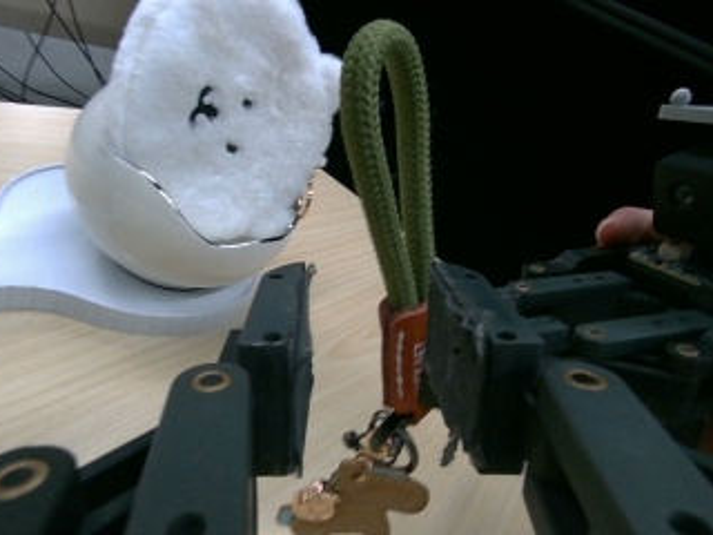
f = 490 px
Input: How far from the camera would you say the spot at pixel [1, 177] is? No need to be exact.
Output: 31cm.
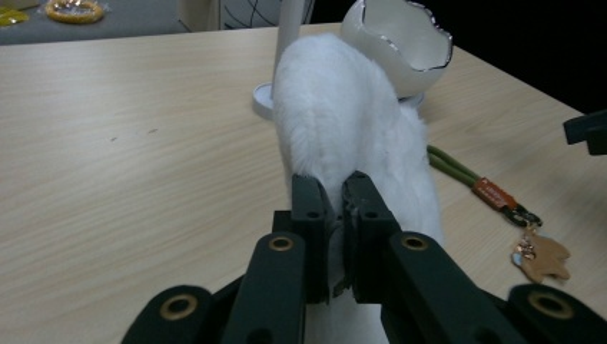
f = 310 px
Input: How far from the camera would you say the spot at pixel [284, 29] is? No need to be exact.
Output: 29cm.
